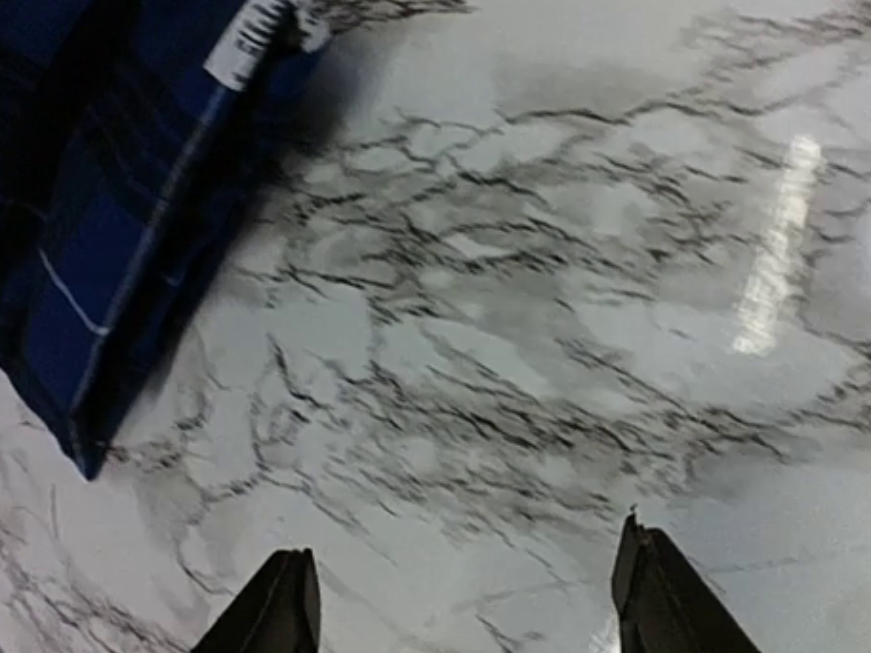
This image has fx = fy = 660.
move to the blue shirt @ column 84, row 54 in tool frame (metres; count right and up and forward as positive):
[-0.13, 0.06, 0.16]
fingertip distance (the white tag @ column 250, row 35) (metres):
0.16
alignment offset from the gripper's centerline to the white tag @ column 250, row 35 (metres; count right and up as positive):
[-0.06, 0.06]
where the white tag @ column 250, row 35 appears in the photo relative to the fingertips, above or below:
above
